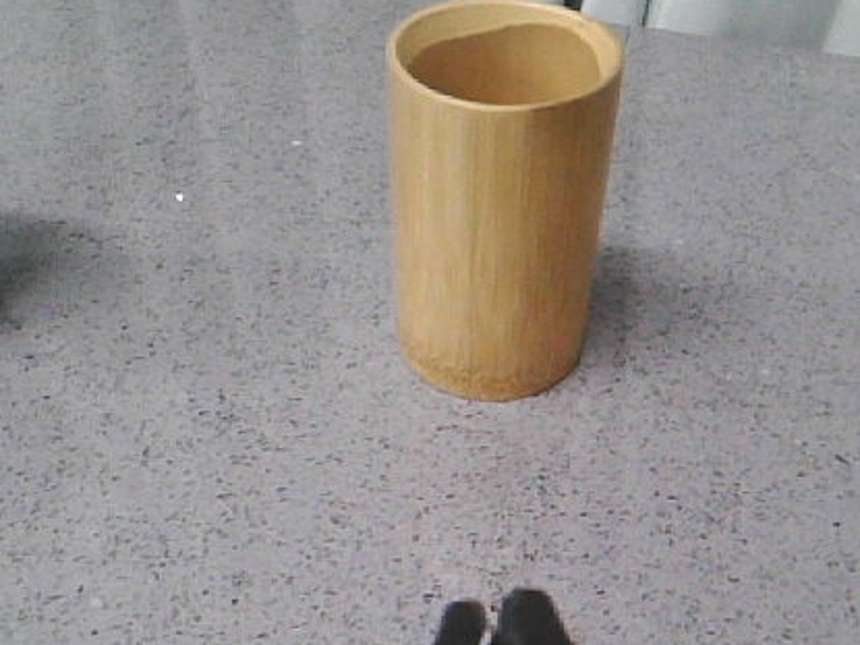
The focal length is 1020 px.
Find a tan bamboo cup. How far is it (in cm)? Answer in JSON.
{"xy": [504, 86], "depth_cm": 38.6}
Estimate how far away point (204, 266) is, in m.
0.459
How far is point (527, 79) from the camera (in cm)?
38.0
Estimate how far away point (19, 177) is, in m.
0.501
